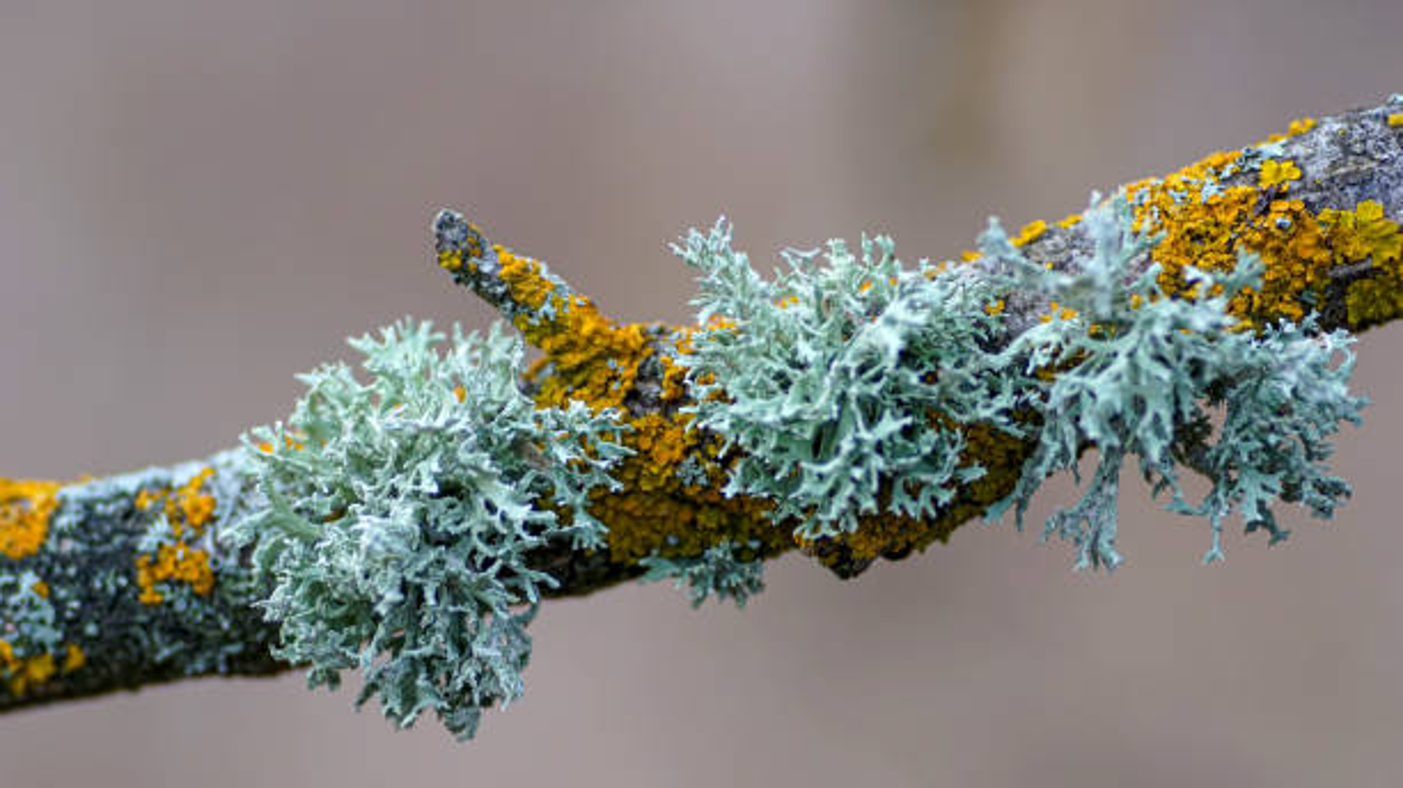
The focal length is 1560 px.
The lichen seen at [422, 518] appears at a camera distance of 4 inches.
The lichen seen at [422, 518] is roughly 1 inch across.
